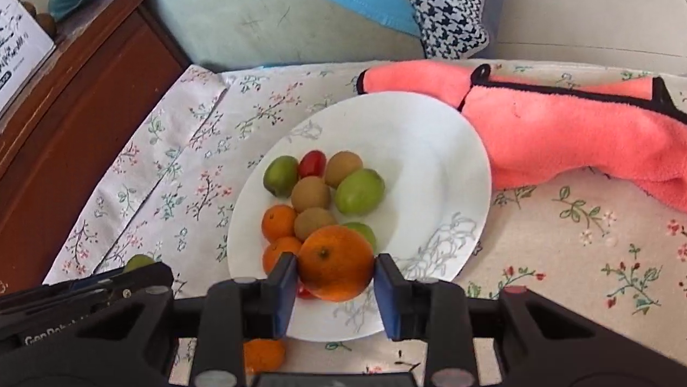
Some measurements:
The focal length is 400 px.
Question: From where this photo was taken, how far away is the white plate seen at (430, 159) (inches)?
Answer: It's roughly 11.2in from the lens.

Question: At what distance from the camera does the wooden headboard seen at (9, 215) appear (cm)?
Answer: It's roughly 33.0cm from the lens.

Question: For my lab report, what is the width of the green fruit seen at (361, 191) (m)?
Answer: Probably around 0.036m.

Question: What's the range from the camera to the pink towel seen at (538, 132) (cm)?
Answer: Approximately 23.3cm.

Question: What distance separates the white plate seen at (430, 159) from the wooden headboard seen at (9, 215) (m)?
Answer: I'd say 0.427m.

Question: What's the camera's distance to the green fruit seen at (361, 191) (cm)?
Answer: 27.0cm from the camera.

